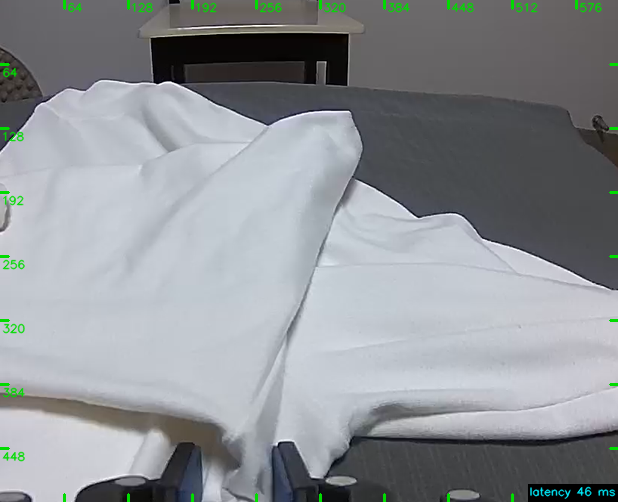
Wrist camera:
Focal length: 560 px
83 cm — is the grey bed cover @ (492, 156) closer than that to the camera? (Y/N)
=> Y
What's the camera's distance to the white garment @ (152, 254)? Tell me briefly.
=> Maybe 20.4 cm.
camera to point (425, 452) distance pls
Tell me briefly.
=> Roughly 16.2 cm.
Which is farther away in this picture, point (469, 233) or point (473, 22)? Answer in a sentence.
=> Point (473, 22) is the more distant one.
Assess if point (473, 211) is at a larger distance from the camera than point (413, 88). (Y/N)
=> N
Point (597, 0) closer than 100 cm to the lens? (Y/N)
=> N
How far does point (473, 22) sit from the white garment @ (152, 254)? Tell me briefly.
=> Roughly 148.9 cm in a straight line.
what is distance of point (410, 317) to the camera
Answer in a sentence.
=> Point (410, 317) sits about 19.1 cm away.
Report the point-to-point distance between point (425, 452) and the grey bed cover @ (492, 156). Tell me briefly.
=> 24.4 cm or so.
